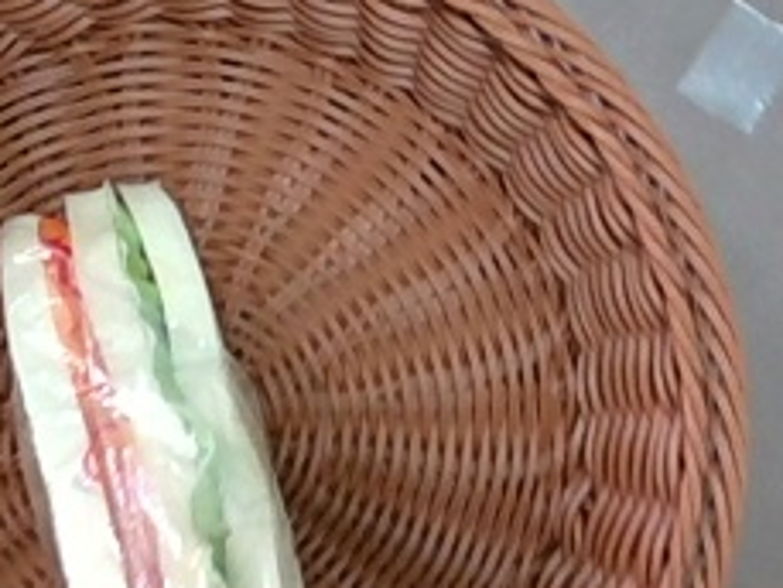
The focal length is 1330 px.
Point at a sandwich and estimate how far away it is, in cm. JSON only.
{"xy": [141, 487], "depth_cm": 29.6}
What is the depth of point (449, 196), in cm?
36.6
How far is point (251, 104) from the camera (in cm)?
36.5
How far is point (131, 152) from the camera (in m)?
0.364
